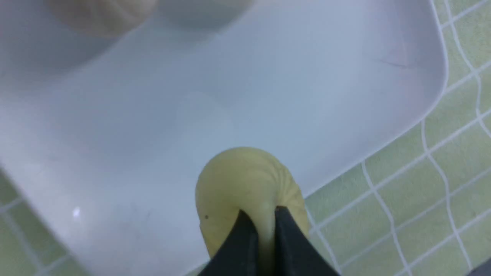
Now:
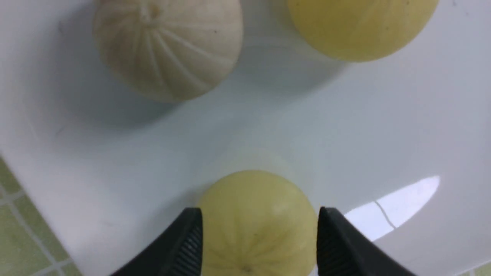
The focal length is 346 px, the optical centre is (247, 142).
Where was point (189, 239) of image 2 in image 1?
on the gripper
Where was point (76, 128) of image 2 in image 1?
[15, 78]
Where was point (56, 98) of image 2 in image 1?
out of view
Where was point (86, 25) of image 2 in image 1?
out of view
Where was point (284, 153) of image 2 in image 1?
[208, 92]
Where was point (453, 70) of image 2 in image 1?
[335, 14]
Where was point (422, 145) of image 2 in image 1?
[318, 78]
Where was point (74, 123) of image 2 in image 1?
[13, 73]
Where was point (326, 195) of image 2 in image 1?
[246, 126]
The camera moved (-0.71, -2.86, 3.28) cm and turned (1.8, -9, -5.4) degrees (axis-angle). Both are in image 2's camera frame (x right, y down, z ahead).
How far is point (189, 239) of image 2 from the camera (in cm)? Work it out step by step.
In image 1: it moves with the camera, so can't triangulate
Depth ≈ 10.6 cm
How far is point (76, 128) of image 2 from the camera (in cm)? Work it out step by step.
In image 1: (15, 78)
Lens distortion: small
Corrected for the turn = (15, 78) rotated by (-1.8, 9, 5.4) degrees = (94, 77)
Shift in y = 77 − 128 = -51 px
Pixels from centre = 77 − 142 = -65 px
Depth = (focal length × move down − pixels from centre × move ahead) / shift = (346 × (-2.86) − (-65) × 3.28) / (-51) = (-989.56 − (-213.2)) / (-51) = -776.36 / (-51) = 15.2 cm
